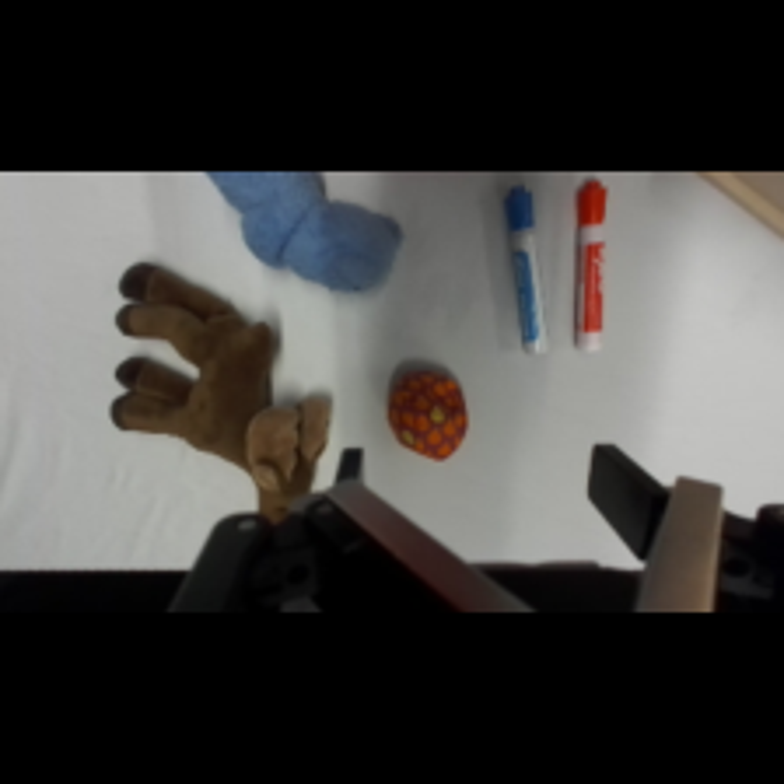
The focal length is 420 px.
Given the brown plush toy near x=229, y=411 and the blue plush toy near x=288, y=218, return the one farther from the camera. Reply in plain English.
I'd go with the brown plush toy.
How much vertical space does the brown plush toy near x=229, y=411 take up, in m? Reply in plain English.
It stands 0.06 meters high.
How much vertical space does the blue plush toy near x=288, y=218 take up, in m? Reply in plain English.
I'd say 0.06 meters.
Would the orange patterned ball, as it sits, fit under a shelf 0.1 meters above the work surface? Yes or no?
yes
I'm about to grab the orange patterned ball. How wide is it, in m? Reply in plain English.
About 0.06 meters across.
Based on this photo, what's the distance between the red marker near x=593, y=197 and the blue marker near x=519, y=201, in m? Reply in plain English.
Around 0.05 meters.
